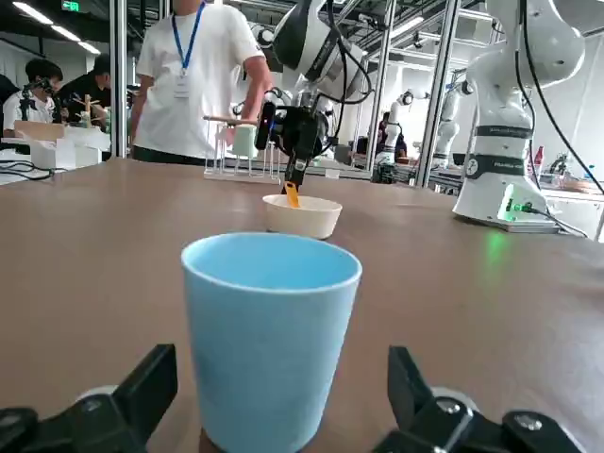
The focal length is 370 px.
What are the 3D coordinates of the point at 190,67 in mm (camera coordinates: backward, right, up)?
(-1466, -457, 662)

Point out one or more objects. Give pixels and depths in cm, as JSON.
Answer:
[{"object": "cup", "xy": [269, 341], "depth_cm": 13.1}]

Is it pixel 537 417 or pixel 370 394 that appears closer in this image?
pixel 537 417

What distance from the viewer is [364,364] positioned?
9.28 inches

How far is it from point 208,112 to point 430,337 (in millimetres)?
1454

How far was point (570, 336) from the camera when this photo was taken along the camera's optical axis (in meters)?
0.308

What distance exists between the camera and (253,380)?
139mm

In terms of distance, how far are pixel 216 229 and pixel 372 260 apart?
8.66 inches

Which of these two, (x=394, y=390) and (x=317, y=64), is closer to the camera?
(x=394, y=390)

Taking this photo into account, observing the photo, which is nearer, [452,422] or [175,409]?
[452,422]

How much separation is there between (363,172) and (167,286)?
76.02 inches

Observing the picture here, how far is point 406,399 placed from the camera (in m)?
0.112

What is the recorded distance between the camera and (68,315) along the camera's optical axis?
0.836 feet

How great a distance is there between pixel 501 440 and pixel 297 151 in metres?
0.554

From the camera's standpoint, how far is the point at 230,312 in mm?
128

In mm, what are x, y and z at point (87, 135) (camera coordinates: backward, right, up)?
(-1117, -665, 297)

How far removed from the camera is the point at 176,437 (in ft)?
0.539

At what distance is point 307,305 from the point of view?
0.422 feet
